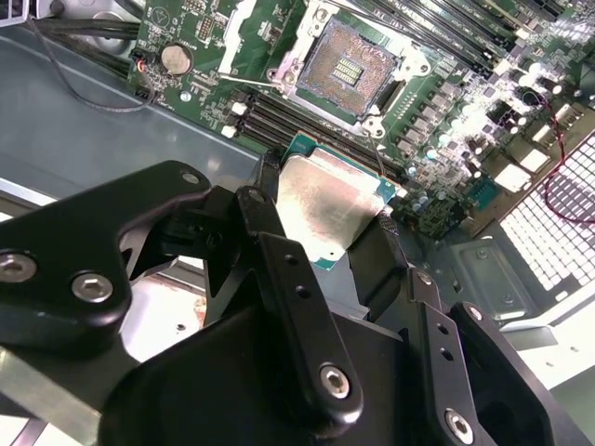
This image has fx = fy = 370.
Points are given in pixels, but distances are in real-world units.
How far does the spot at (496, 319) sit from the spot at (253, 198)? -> Roughly 7.8 inches.
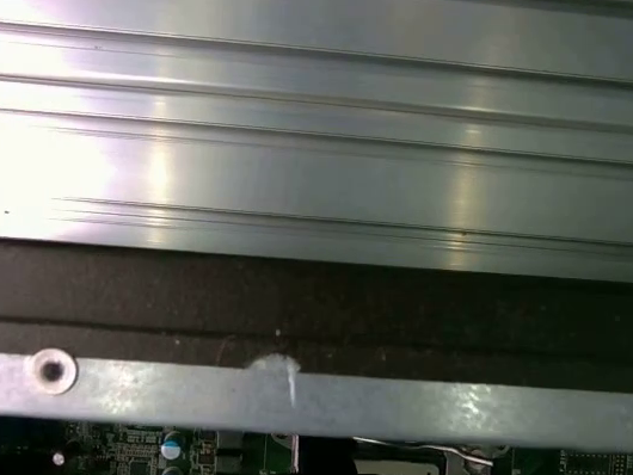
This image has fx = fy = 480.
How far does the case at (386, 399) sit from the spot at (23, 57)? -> Roughly 8.9 inches.
